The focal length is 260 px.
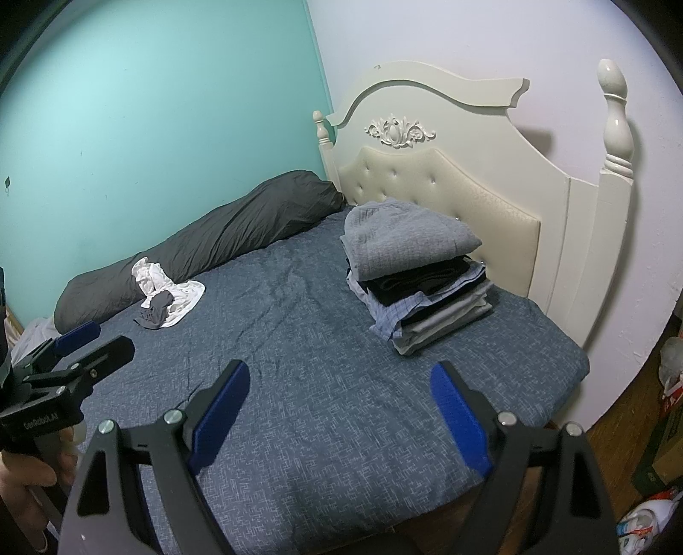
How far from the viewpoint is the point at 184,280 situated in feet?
3.593

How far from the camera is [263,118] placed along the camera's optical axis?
3.770 ft

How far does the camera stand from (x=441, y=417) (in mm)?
393

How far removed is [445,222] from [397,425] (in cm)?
38.1

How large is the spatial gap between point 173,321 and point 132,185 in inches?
34.75

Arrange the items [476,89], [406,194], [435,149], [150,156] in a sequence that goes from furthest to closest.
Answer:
[150,156] > [406,194] > [435,149] > [476,89]

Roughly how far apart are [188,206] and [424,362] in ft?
4.551

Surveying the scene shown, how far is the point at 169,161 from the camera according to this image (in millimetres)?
1058

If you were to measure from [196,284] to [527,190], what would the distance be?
1.208 metres

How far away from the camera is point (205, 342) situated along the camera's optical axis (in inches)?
29.13

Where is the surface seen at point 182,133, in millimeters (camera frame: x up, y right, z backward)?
(851, -849, -1013)

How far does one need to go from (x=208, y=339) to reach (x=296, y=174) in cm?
91.5

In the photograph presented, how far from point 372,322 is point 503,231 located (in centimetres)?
39.5

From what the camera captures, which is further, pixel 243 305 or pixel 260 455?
pixel 243 305

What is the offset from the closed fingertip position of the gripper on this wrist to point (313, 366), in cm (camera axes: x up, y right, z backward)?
(-13.1, -6.4, -46.0)

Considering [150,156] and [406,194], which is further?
[150,156]

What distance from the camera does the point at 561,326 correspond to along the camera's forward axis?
1.493ft

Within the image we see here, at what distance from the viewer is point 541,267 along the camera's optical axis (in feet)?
1.538

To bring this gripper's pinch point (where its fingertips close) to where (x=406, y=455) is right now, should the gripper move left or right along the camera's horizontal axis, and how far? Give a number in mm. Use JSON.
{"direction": "right", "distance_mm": 103}

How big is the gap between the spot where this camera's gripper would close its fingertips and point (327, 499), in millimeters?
345

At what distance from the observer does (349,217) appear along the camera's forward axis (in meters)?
0.536

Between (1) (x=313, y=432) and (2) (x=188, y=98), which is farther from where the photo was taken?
(2) (x=188, y=98)

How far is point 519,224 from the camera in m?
0.469

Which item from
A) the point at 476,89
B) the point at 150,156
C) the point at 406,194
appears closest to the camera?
the point at 476,89

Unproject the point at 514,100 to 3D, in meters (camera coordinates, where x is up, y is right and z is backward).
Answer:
(0.383, 0.342, -0.324)

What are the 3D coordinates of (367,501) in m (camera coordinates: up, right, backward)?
(-0.316, 0.040, -0.305)

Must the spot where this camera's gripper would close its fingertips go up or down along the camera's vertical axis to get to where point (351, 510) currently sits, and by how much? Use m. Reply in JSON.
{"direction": "down", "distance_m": 0.294}
